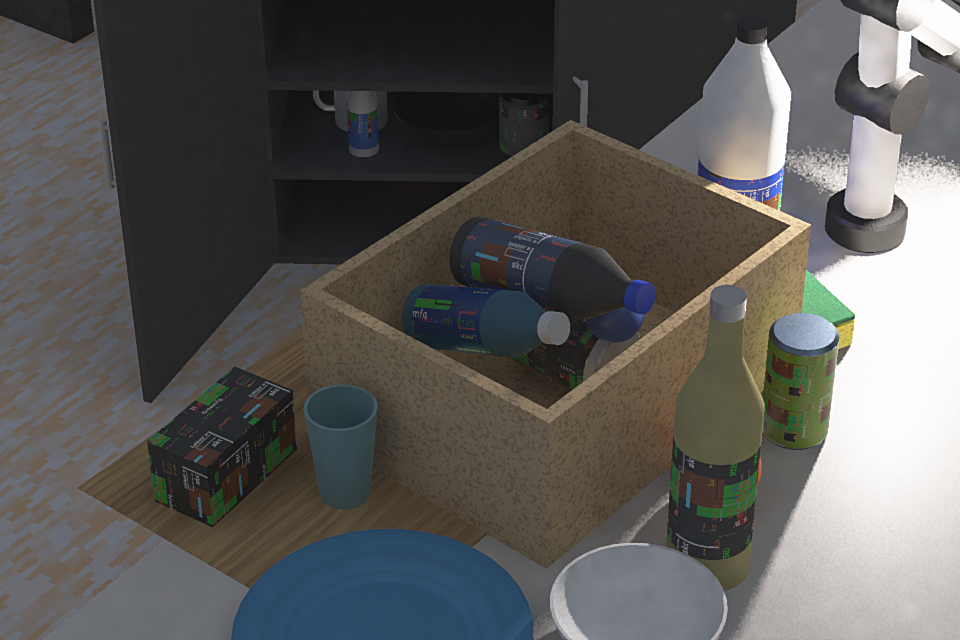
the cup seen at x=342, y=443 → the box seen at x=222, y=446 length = 0.11 m
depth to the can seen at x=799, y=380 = 2.02 m
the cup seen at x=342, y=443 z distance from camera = 1.95 m
